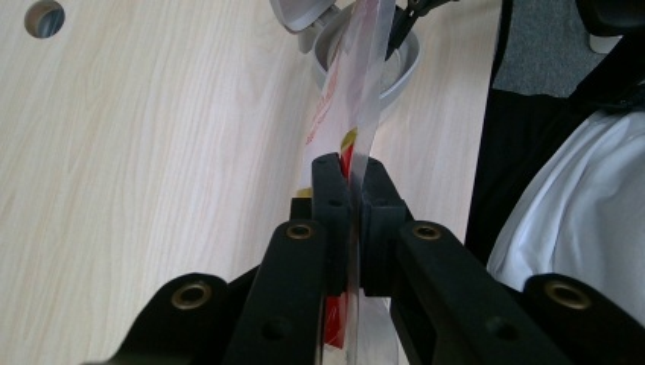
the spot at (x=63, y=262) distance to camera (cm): 34.7
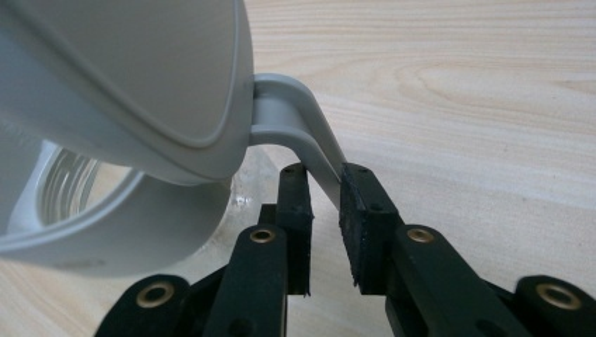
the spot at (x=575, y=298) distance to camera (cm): 5.5
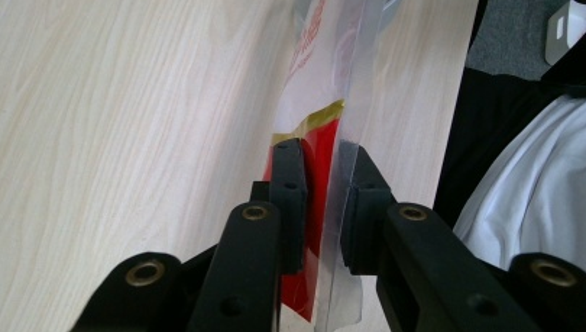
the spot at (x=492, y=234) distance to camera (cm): 32.5
